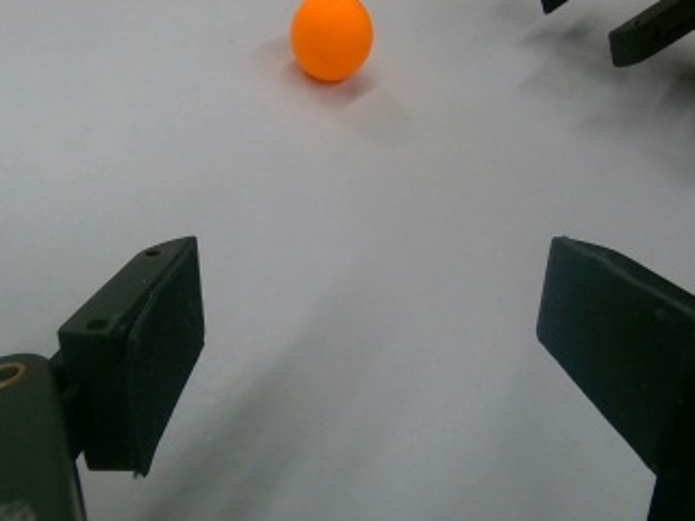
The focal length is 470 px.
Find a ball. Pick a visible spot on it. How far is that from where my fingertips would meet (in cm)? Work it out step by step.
Where the fingertips would meet: at (365, 269), depth ~ 11.2 cm
Ball: at (331, 37), depth ~ 21.5 cm
Ahead = object depth - fingertip depth = 21.5 - 11.2 = 10.3 cm
Right of the fingertips ~ -0.7 cm
Down from the fingertips ~ -10.4 cm
Total distance = sqrt(ahead**2 + right**2 + down**2) = sqrt(10.3**2 + (-0.7)**2 + (-10.4)**2) = 14.7 cm
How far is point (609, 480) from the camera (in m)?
0.148
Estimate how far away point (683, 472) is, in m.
0.071
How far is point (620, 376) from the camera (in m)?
0.079
